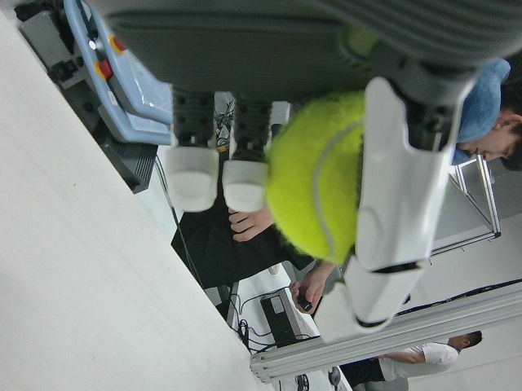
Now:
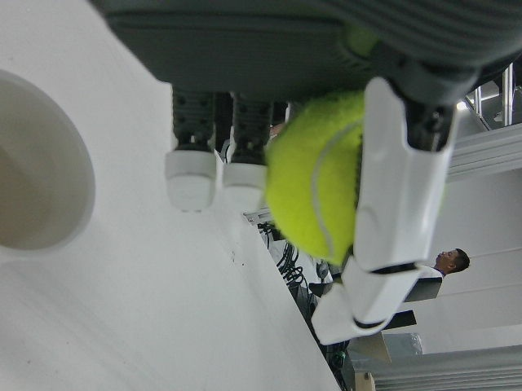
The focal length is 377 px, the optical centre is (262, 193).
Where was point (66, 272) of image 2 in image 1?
out of view
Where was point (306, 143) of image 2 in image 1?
moved
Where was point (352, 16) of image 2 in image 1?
on the gripper
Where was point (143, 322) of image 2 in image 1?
out of view
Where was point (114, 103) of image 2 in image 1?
[155, 344]
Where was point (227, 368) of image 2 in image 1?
out of view
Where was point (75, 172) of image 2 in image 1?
out of view
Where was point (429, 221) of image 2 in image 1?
on the gripper
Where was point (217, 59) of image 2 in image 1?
on the gripper
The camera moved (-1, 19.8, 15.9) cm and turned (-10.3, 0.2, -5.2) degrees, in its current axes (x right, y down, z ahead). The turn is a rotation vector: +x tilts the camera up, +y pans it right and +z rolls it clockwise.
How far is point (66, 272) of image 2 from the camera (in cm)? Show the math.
Match in image 1: out of view, so can't triangulate
Depth ≈ 30.1 cm
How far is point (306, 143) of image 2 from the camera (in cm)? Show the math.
Match in image 1: it moved, so can't triangulate
Depth ≈ 11.3 cm
